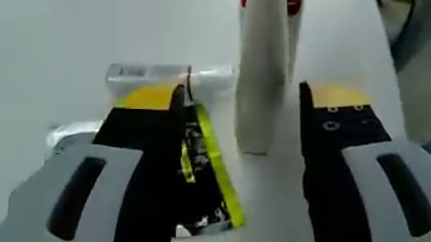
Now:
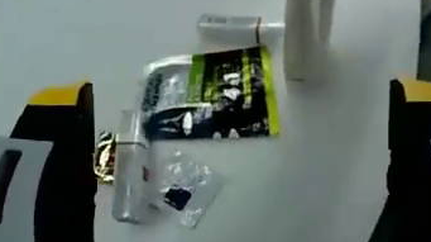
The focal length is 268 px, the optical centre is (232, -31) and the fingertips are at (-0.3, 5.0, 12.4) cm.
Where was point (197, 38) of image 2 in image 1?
[108, 97]
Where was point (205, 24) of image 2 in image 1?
[117, 78]
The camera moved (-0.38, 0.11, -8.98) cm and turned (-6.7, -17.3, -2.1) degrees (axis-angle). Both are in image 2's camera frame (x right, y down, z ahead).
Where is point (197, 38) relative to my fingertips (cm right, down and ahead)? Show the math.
Match in image 1: (108, 97)
Lens distortion: too large to triangulate
Depth by eye: about 35.4 cm
Right of the camera: about -4.7 cm
Down from the camera: about 9.3 cm
Offset = (right, down, depth) - fingertips = (-4.7, 9.3, 35.4) - (-0.3, 5.0, 12.4) = (-4.4, 4.3, 23.0) cm
Between the fingers? no
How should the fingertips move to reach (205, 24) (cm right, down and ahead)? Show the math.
Match in image 1: (117, 78)
Lens distortion: too large to triangulate
Depth by eye: about 34.2 cm
Right of the camera = (x - centre x) * depth / focal length = (205 - 232) * 34.2 / 268 = -3.4 cm
Down from the camera = (y - centre y) * depth / focal length = (24 - (-31)) * 34.2 / 268 = 7.0 cm
Offset = (right, down, depth) - fingertips = (-3.4, 7.0, 34.2) - (-0.3, 5.0, 12.4) = (-3.1, 2.0, 21.8) cm
Between the fingers? no
